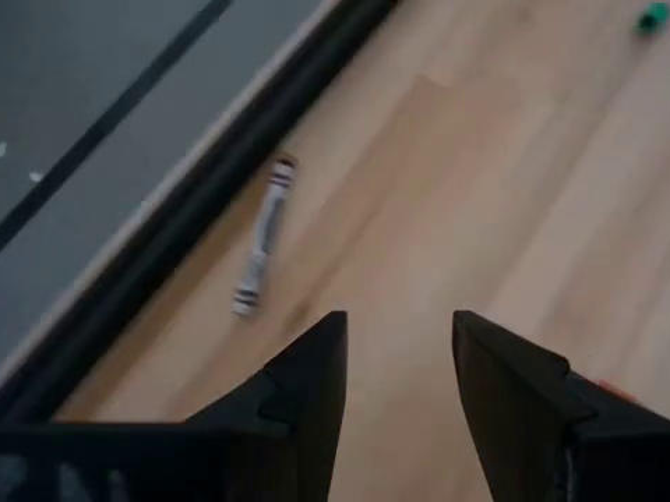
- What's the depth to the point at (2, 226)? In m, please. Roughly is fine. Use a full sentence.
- The point at (2, 226) appears at a camera distance of 1.32 meters.
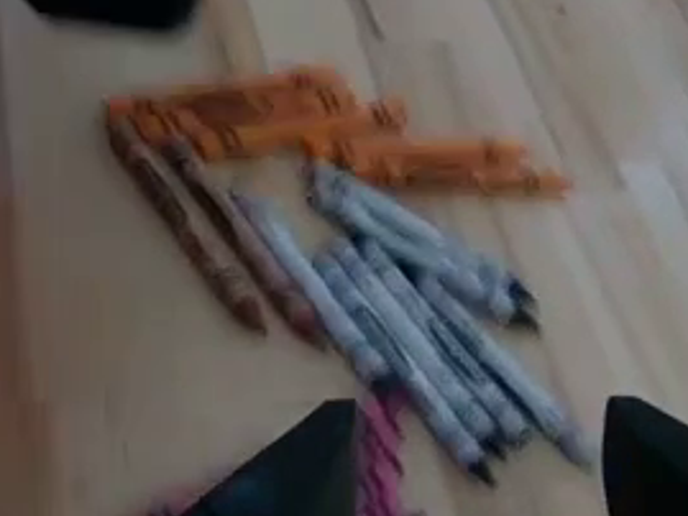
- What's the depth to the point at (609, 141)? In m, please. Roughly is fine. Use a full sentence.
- The point at (609, 141) appears at a camera distance of 0.35 meters.
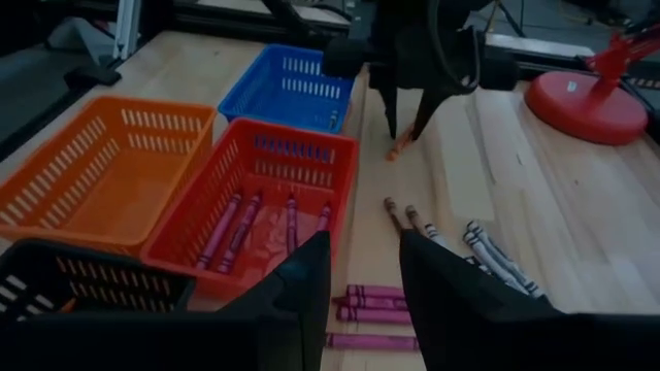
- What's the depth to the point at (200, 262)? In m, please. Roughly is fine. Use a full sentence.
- The point at (200, 262) appears at a camera distance of 0.25 meters.
